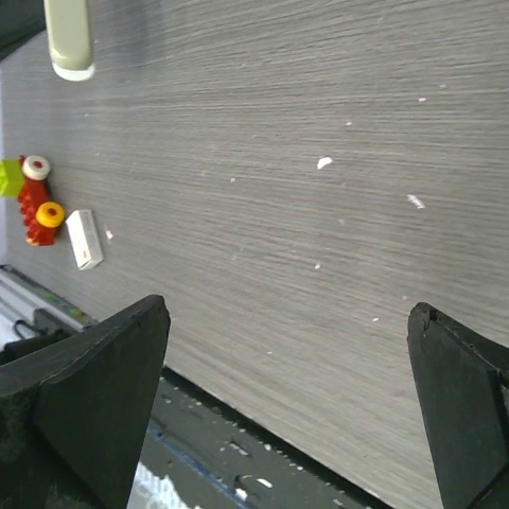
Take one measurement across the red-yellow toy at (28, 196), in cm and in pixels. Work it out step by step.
True size: about 10.7 cm
Edges: (17, 159), (44, 245)
Size in the image = sqrt((44 - 17)^2 + (245 - 159)^2) = 90 px
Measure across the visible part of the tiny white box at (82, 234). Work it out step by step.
True size: about 6.1 cm
Edges: (76, 210), (91, 267)
Size in the image = sqrt((91 - 76)^2 + (267 - 210)^2) = 59 px
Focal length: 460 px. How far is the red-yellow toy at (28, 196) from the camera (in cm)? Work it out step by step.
Depth = focal length * true size / size in the image = 460 * 10.7 / 90 = 54.7 cm
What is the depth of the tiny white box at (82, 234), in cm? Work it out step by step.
Depth = focal length * true size / size in the image = 460 * 6.1 / 59 = 47.6 cm
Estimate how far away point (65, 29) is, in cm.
31.5
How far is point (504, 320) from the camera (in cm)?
21.2
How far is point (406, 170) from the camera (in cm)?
23.8
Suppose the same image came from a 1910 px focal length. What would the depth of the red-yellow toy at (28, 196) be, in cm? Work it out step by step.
Depth = focal length * true size / size in the image = 1910 * 10.7 / 90 = 227.1 cm
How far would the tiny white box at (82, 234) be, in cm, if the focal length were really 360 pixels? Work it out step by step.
Depth = focal length * true size / size in the image = 360 * 6.1 / 59 = 37.2 cm
